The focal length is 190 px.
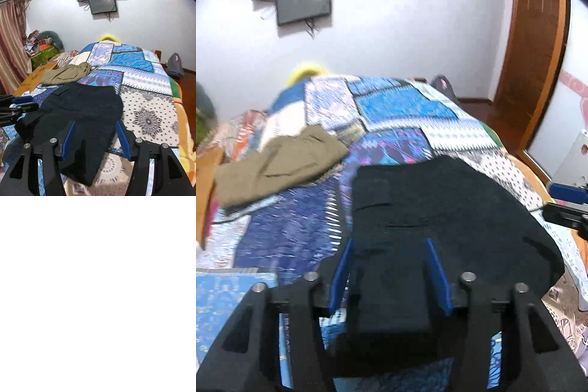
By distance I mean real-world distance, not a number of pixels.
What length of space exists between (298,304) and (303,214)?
10.15 inches

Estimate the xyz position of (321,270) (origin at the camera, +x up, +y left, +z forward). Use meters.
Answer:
(-0.037, 0.035, 0.083)

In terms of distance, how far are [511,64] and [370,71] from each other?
157.3 cm

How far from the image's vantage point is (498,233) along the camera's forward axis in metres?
0.18

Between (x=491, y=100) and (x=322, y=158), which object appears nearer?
(x=322, y=158)

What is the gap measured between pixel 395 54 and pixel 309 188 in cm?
150.4

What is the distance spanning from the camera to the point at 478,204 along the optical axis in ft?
0.68

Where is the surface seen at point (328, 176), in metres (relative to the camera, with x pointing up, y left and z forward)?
(0.038, 0.124, 0.353)

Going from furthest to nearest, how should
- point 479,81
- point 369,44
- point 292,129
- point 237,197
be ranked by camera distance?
point 479,81 > point 369,44 > point 292,129 > point 237,197

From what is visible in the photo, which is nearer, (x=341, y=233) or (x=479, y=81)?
(x=341, y=233)

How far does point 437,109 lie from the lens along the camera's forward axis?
1.579 ft

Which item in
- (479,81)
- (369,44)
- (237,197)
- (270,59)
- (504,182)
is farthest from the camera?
(479,81)

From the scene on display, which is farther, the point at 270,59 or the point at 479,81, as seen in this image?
the point at 479,81

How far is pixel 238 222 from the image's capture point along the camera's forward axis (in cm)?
27.6

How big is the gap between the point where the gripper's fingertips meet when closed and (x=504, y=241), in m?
0.13

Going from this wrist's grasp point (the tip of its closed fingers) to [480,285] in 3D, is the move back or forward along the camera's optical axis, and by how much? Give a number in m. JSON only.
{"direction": "back", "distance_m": 0.061}

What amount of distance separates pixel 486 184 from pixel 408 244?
14.5cm

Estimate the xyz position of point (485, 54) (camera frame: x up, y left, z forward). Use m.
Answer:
(1.590, -1.058, 1.423)

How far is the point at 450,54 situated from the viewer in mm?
1362

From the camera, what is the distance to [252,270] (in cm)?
19.6

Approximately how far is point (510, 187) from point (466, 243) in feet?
0.88

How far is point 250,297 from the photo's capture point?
0.05 m

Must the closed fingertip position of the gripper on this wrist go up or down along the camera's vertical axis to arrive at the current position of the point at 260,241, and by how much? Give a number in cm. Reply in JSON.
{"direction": "down", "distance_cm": 3.8}

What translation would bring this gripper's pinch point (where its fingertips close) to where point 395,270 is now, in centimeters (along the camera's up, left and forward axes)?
(-2.8, -0.5, 1.5)

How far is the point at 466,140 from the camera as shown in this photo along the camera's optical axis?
429mm

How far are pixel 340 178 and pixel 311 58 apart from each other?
4.399 feet

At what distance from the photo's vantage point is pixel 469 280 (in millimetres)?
73
